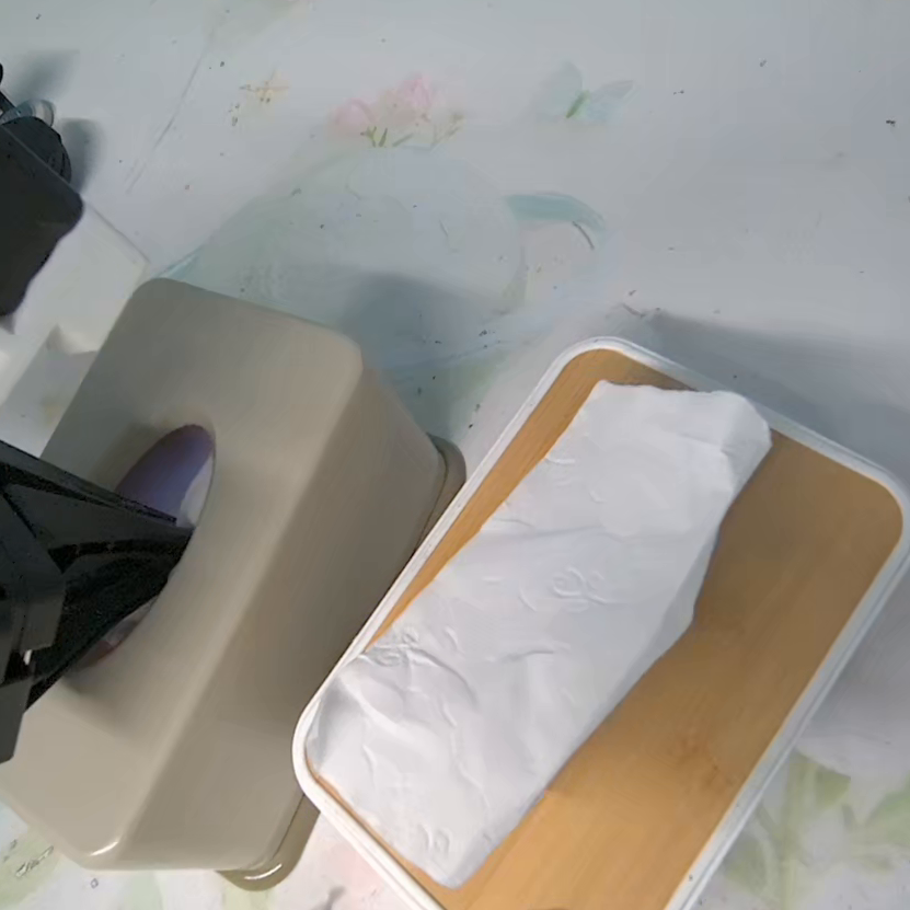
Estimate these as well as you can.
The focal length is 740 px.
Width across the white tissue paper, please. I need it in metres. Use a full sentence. The estimated width of the white tissue paper is 0.056 m.
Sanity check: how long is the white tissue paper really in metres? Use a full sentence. In the real world, the longest dimension of the white tissue paper is about 0.137 m.
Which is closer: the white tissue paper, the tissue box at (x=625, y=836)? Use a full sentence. Of the white tissue paper and the tissue box at (x=625, y=836), the lower depth value goes to the white tissue paper.
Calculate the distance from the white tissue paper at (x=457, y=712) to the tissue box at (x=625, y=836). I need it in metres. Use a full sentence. The white tissue paper at (x=457, y=712) and the tissue box at (x=625, y=836) sit about 0.071 m from each other.
